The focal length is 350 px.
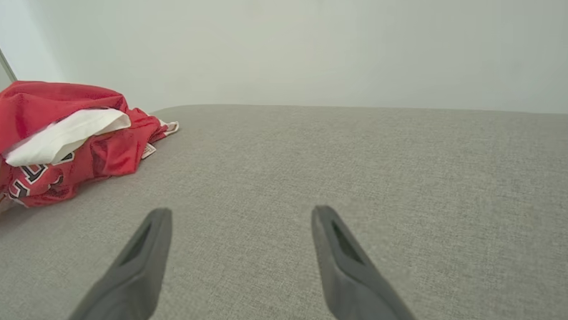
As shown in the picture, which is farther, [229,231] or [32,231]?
[32,231]

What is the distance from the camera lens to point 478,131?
1.101 feet

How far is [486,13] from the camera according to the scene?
489 mm

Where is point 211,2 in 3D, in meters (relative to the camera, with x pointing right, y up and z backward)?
(-0.134, 0.286, -0.672)

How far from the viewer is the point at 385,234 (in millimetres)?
231

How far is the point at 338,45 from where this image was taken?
597 mm

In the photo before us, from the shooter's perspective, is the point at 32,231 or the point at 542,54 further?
the point at 542,54

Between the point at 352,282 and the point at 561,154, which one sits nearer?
the point at 352,282

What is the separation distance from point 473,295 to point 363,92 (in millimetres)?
467

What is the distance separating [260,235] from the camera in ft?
0.825

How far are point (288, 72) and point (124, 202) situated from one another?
418 millimetres

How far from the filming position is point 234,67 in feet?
2.343

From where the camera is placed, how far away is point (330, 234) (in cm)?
9.6

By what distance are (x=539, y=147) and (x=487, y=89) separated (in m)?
0.261

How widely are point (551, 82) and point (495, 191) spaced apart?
334mm

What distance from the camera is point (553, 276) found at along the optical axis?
0.605 ft

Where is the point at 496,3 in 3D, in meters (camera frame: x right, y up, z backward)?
(0.264, 0.193, -0.480)

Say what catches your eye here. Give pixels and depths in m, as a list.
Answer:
- garment (46, 144): 0.328 m
